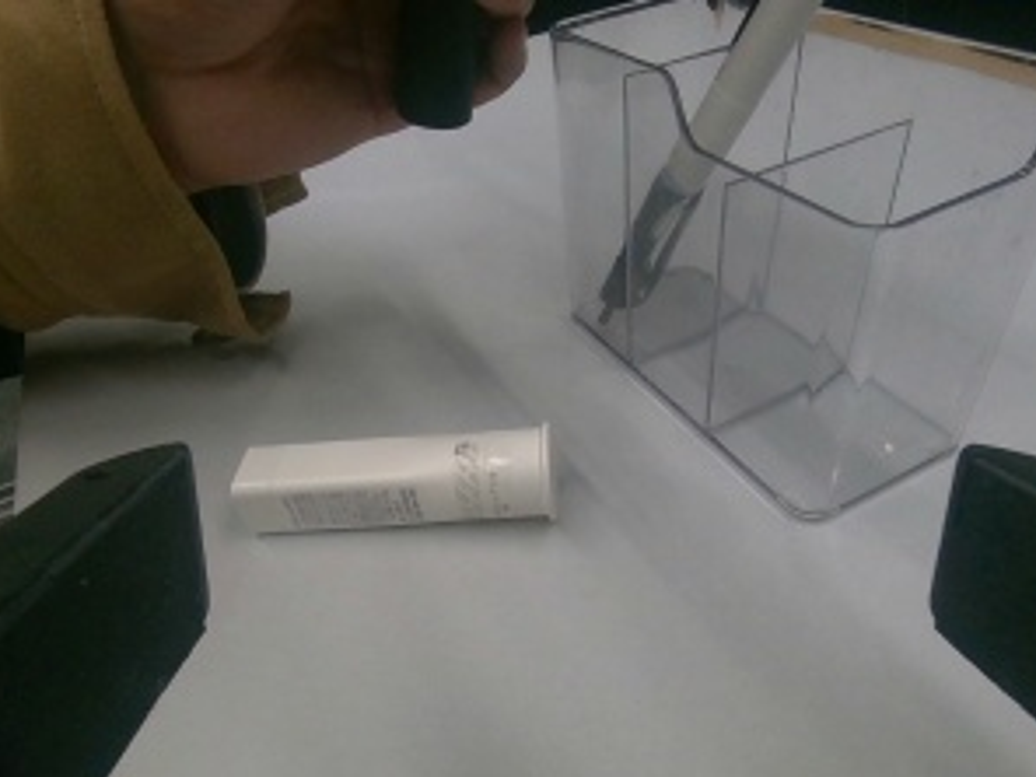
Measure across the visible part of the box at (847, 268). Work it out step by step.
Actual span ≈ 12.9 cm
Opposite edges: (564, 203), (1011, 306)
Span in pixels = √((1011 − 564)² + (306 − 203)²) = 459 px
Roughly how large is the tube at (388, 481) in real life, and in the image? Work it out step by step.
Actual span ≈ 8.7 cm
Opposite edges: (231, 490), (549, 472)
Span in pixels = √((549 − 231)² + (490 − 472)²) = 319 px
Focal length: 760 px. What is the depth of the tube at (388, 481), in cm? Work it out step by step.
Depth = focal length × actual span / span in pixels = 760 × 8.7 / 319 = 20.7 cm
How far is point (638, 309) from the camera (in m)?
0.234
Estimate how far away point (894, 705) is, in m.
0.161
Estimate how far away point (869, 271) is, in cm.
15.0
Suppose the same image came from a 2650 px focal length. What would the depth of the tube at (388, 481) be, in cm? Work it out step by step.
Depth = focal length × actual span / span in pixels = 2650 × 8.7 / 319 = 72.3 cm
